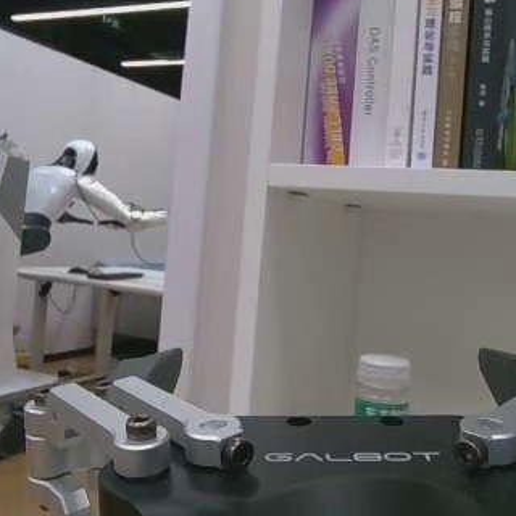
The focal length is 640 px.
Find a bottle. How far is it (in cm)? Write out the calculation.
Position in the image: (384, 374)
Endpoints: (357, 384), (408, 384)
Apparent size = 408 − 357 = 51 px
True size ≈ 3.8 cm
Distance from the camera = focal length × true size ÷ apparent size = 640 × 3.8 ÷ 51 = 47.7 cm
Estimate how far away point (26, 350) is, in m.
3.634
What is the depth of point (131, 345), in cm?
443.0
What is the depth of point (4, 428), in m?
2.480
